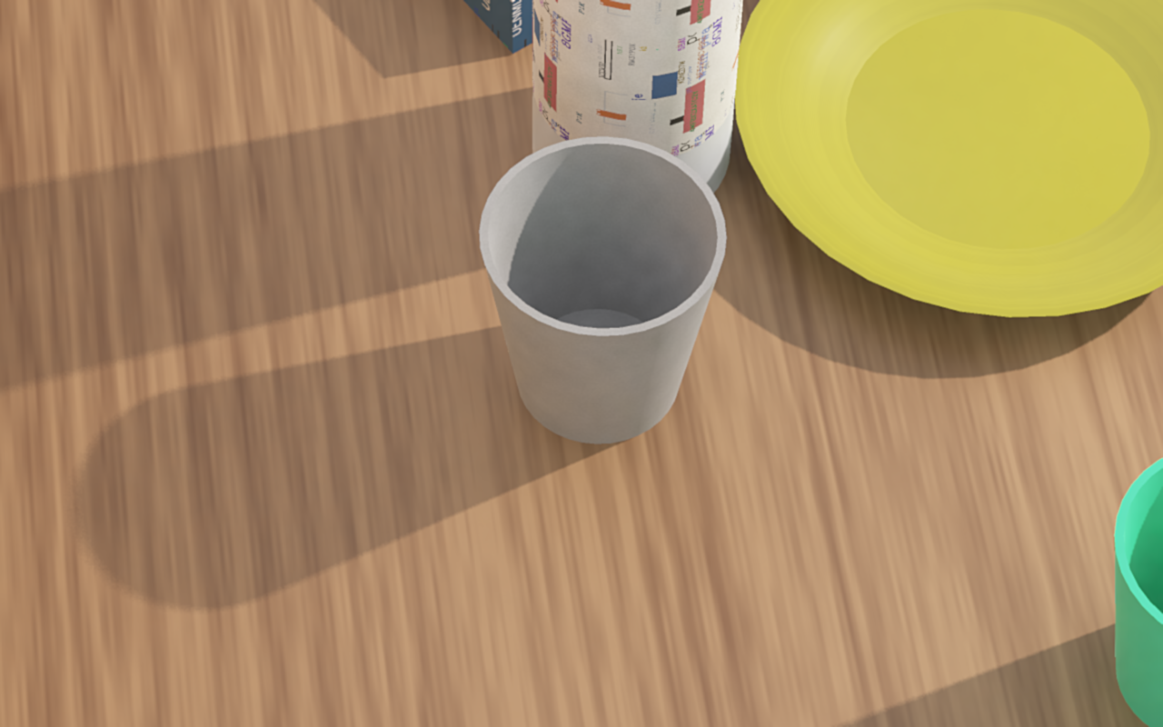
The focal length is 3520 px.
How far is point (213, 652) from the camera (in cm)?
122.4
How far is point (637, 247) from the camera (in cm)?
127.6
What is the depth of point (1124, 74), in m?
1.370
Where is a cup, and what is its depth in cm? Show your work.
Location: (601, 270)
Endpoints: (539, 421), (635, 140)
Span in the image = √((635 − 539)² + (421 − 140)²) = 297 px
True span ≈ 11.0 cm
Distance from the camera = focal length × true span / span in the image = 3520 × 11.0 / 297 = 130.4 cm
